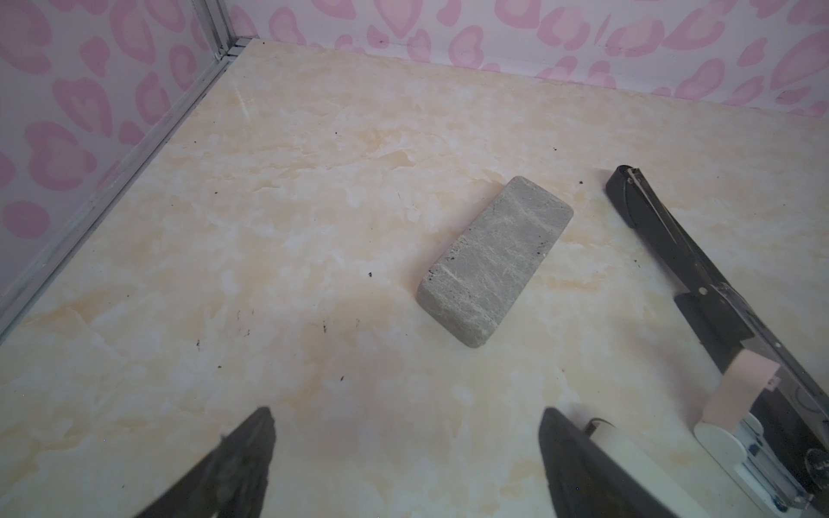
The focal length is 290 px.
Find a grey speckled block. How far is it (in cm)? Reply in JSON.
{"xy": [470, 288], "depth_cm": 22.2}
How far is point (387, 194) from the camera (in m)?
0.313
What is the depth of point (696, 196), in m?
0.343
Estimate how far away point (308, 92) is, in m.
0.400
